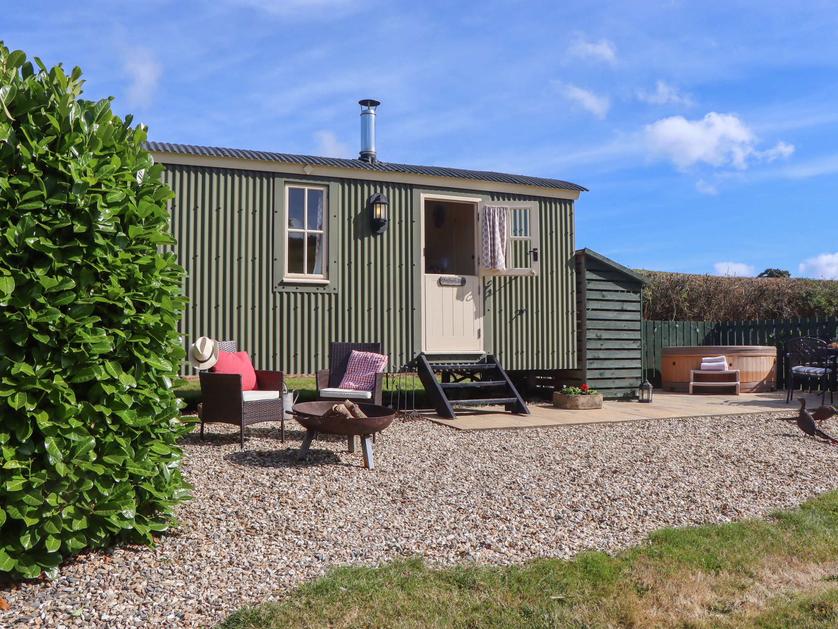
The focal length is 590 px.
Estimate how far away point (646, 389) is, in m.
8.883
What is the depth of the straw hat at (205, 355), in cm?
574.6
